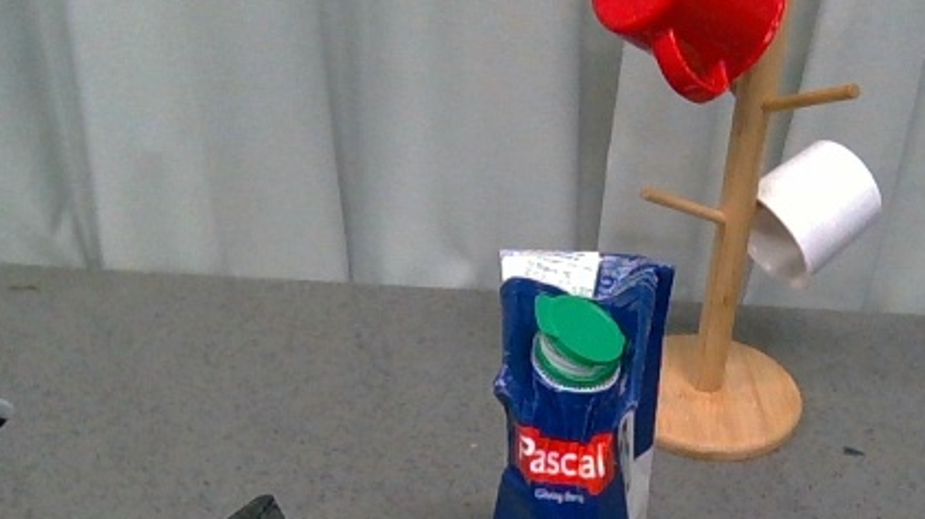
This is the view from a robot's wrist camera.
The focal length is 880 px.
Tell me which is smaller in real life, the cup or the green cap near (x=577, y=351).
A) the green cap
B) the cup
A
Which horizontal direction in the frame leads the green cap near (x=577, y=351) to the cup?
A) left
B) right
B
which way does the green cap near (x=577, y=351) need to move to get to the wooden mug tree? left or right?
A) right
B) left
A
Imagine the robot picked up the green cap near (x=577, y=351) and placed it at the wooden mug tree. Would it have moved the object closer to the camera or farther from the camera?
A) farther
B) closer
A
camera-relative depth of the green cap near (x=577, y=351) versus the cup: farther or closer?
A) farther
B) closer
B
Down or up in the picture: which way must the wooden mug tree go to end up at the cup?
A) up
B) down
A
